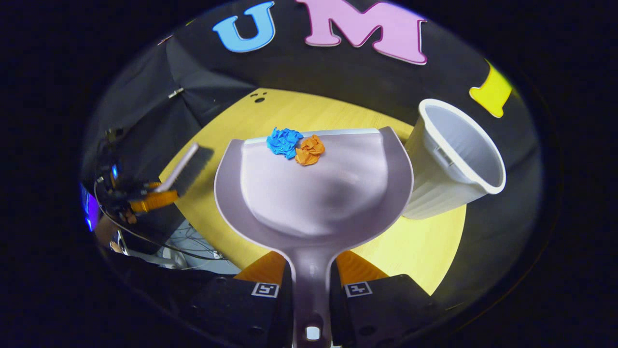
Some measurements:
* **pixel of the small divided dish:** Not in the image
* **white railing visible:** No
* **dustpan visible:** Yes
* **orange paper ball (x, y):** x=310, y=150
